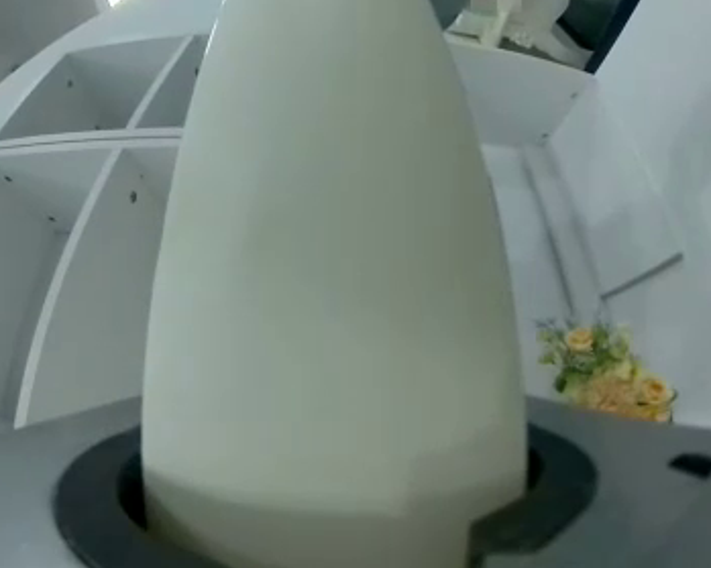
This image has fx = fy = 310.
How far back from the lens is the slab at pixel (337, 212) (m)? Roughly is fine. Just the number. 0.06
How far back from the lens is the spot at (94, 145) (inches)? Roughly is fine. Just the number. 11
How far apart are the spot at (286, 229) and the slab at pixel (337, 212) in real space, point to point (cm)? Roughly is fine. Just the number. 1
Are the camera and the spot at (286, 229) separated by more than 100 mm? No
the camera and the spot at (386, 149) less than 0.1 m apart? Yes
